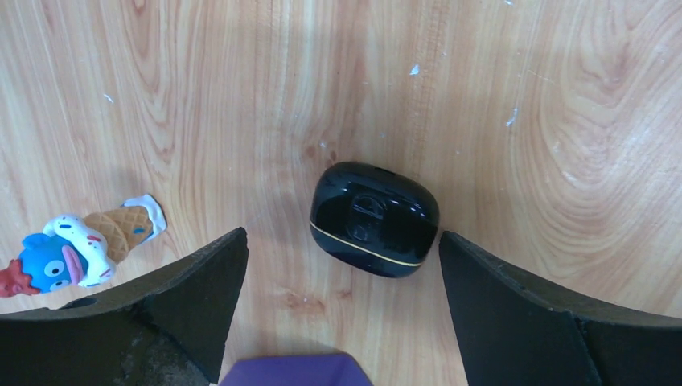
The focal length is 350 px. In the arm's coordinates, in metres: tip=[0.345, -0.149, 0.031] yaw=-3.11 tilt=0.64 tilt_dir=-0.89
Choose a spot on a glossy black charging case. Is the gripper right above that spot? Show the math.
Glossy black charging case: pixel (375, 216)
Where the gripper would land: (343, 237)
Error right in the image ≈ 0.015 m
Error up in the image ≈ 0.014 m
Image right, in the arm's axes = (cos(yaw), sin(yaw)) = (cos(-3.11), sin(-3.11)) = (-1.000, -0.032)
Image up, in the arm's axes = (-sin(yaw), cos(yaw)) = (0.032, -1.000)
Move = error right · image right + error up · image up = 0.015 · (-1.000, -0.032) + 0.014 · (0.032, -1.000) = (-0.015, -0.014) m
Target = tip + move = (0.345, -0.149) + (-0.015, -0.014) = (0.330, -0.163) m
Distance to move = √((-0.015)² + (-0.014)²) = 0.021 m
Lined up (within 0.02 m)? 0.021 ≥ 0.02, so no
